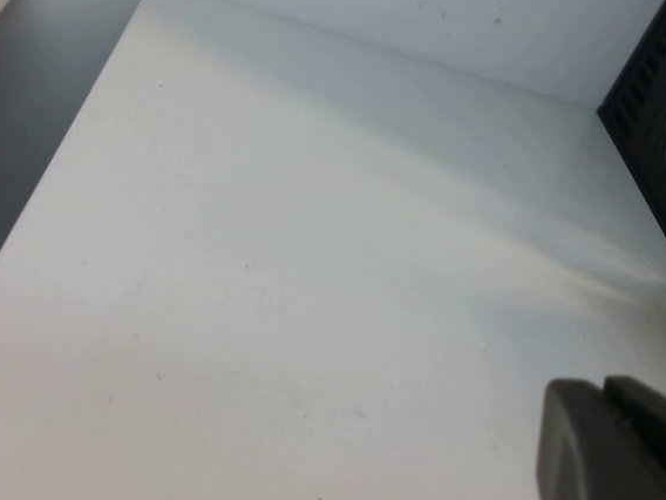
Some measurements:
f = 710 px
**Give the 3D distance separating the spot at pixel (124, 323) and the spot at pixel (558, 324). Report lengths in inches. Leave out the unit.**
9.1

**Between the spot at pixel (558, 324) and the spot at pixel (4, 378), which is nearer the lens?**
spot at pixel (4, 378)

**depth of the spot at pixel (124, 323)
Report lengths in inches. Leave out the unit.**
11.6

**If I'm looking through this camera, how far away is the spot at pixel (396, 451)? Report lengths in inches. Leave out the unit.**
11.5

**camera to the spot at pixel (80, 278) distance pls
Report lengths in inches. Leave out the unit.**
12.0

